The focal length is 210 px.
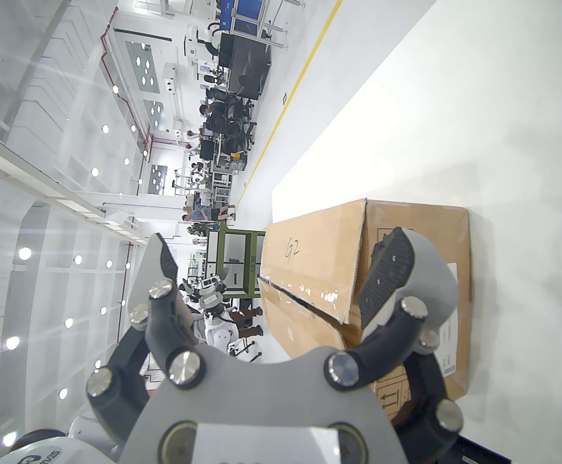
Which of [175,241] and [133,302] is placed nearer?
[133,302]

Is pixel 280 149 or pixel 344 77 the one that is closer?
pixel 344 77

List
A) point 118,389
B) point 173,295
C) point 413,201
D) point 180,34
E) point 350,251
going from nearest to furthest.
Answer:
1. point 118,389
2. point 173,295
3. point 350,251
4. point 413,201
5. point 180,34

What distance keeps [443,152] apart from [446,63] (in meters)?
0.12

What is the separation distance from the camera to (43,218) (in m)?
3.96

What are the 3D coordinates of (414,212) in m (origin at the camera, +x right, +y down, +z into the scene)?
(0.151, -0.013, 0.219)

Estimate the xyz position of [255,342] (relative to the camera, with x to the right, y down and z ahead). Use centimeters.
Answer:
(-29.6, 192.3, 336.2)

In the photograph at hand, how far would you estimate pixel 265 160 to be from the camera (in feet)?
11.22

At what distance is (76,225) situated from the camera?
4.75 meters

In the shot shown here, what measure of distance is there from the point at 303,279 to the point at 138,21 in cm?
712.3

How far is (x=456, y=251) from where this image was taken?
9.25 inches

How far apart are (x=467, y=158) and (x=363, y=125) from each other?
228 mm

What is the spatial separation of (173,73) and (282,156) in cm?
466.4

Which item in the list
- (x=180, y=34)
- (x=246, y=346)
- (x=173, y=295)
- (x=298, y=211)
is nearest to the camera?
(x=173, y=295)

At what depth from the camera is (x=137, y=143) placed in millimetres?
6094

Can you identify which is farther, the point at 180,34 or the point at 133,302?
the point at 180,34

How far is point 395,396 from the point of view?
20.8cm

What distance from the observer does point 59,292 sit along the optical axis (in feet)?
13.79

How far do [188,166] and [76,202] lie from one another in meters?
2.68

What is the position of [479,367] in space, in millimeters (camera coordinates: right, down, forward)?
(247, 171, 222)

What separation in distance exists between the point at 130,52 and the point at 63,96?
2164 millimetres

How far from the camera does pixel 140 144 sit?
6.11 m

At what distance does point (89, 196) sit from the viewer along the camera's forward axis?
482.1cm
